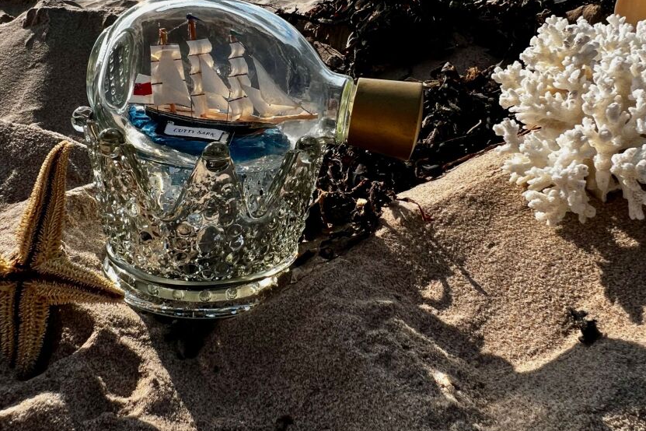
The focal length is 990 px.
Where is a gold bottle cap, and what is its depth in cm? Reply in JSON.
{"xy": [386, 116], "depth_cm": 35.0}
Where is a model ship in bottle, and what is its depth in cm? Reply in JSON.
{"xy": [210, 91], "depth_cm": 37.4}
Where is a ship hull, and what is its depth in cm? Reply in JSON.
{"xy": [207, 122], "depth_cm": 36.2}
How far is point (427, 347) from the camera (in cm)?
33.4
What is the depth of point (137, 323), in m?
0.347
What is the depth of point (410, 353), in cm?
32.9
